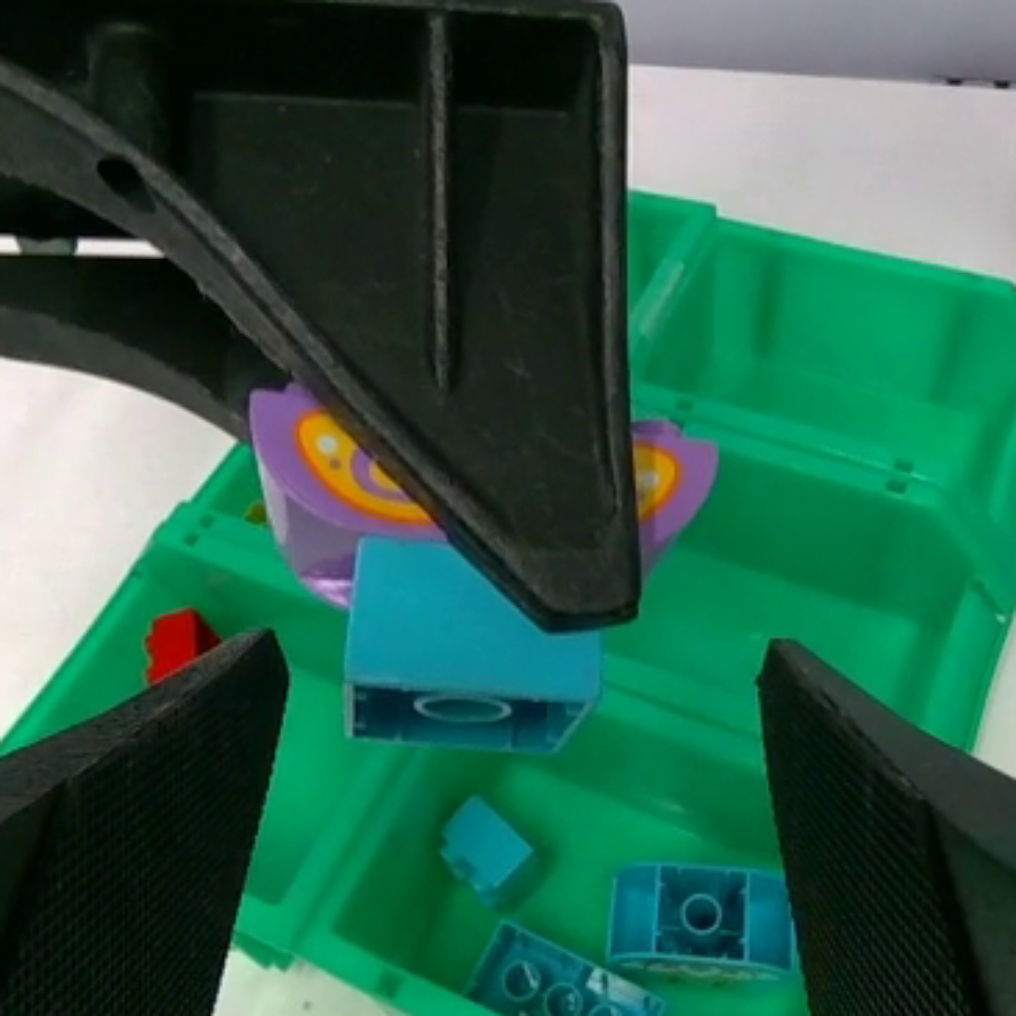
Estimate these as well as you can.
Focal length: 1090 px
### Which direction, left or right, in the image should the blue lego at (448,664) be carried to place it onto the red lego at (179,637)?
left

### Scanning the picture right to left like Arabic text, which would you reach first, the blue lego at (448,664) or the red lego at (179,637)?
the blue lego

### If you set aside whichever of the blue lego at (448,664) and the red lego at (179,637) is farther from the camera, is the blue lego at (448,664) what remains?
yes

